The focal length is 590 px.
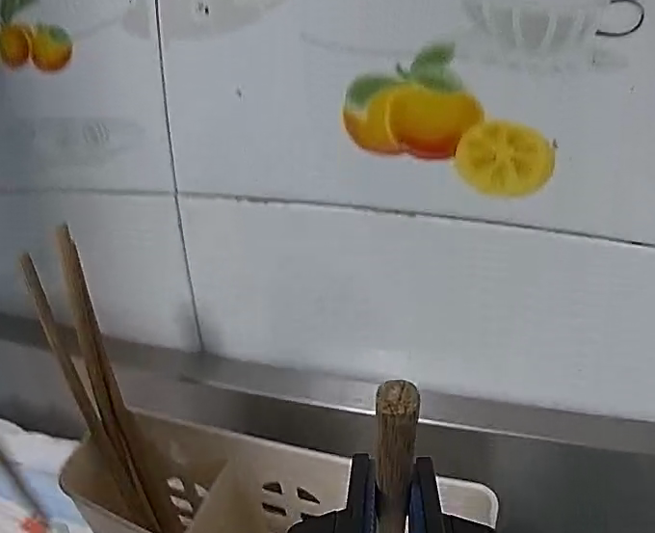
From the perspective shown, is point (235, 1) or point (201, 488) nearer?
point (235, 1)

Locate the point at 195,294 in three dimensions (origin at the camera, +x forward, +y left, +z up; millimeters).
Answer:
(359, 81, -16)

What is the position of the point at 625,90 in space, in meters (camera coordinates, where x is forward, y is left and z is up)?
(0.227, -0.127, 0.080)

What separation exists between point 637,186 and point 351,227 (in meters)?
0.143

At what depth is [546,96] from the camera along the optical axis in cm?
24.2

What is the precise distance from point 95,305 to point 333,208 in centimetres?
19.6

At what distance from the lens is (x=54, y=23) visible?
297mm

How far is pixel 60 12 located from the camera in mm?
293

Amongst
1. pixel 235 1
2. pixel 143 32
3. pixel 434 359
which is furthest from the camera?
pixel 434 359

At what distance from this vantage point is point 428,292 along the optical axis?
0.308 metres

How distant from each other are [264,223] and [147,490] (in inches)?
6.18

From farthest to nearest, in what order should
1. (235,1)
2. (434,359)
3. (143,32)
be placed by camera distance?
(434,359)
(143,32)
(235,1)

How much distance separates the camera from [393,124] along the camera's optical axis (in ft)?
0.889

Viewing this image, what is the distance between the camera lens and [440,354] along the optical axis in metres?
0.324

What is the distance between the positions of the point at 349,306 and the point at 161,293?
0.407 ft

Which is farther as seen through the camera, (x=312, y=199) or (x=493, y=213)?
(x=312, y=199)

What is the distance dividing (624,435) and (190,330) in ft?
0.894

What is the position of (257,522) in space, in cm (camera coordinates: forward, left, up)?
(29.4, 3.9, -13.5)

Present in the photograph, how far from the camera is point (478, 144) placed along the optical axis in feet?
0.862

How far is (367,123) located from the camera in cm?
27.5

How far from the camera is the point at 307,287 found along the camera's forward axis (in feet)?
1.085

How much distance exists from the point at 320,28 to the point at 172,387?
0.766 ft

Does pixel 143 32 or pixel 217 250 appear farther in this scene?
pixel 217 250
